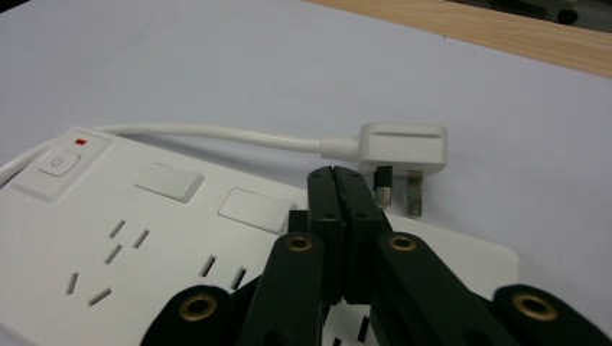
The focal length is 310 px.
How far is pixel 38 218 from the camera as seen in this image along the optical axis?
0.131 m

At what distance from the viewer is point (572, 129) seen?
0.539 feet

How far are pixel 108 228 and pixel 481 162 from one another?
0.172 metres

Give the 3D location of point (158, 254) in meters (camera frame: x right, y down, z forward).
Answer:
(-0.055, 0.030, 0.116)

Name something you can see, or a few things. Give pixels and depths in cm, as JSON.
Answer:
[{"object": "white power strip", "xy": [145, 238], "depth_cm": 12.0}, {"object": "white plug", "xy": [403, 147], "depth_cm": 12.5}]

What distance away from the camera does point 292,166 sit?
166 millimetres

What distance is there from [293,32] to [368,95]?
3.85 inches

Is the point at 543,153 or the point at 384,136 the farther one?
the point at 543,153

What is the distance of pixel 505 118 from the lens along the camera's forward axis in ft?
0.567

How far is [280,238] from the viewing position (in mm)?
72

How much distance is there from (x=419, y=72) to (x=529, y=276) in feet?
0.442

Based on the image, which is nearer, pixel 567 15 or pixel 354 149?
pixel 354 149

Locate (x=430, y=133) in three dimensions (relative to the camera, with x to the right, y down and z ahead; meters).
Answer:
(0.050, -0.016, 0.125)

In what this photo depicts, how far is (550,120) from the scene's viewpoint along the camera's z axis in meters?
0.169

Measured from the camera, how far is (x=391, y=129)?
127 millimetres

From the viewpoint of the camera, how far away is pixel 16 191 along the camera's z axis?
14.2cm

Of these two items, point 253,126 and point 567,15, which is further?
point 567,15

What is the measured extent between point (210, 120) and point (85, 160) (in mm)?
71
